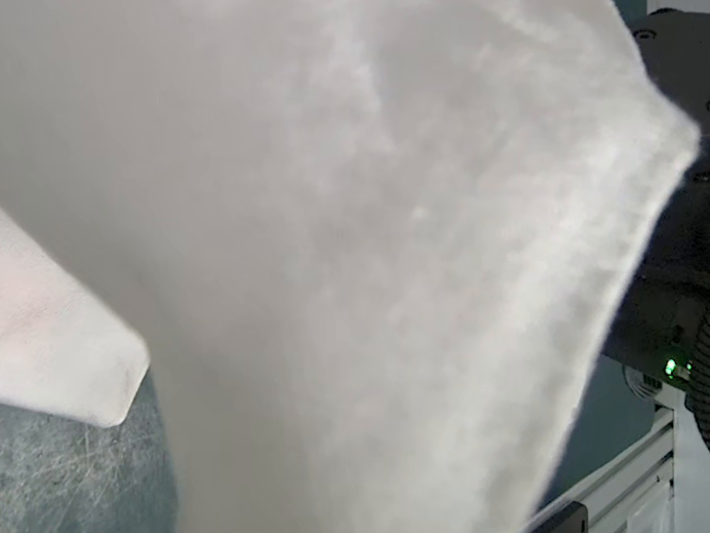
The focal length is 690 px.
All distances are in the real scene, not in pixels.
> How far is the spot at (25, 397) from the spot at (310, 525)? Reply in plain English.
Around 23 cm, point to point.
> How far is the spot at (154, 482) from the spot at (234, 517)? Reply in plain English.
Around 27 cm, point to point.
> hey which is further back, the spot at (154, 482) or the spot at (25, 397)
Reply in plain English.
The spot at (154, 482), it's more distant.
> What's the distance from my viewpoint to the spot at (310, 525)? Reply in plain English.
About 8 cm.
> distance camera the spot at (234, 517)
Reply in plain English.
That's 8 cm.
